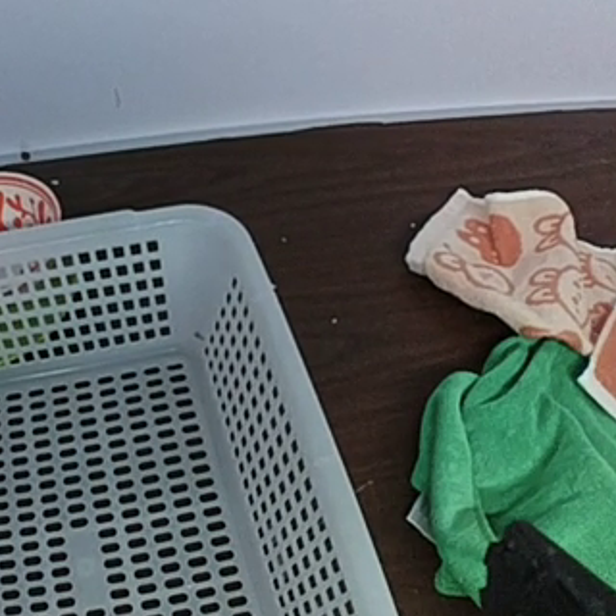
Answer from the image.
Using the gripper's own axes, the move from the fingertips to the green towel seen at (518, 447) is 176 mm right, 179 mm down and 206 mm forward.
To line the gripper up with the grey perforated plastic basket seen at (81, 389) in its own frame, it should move 98 mm left and 180 mm down.
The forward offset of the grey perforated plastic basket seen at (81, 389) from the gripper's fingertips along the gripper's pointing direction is 271 mm.
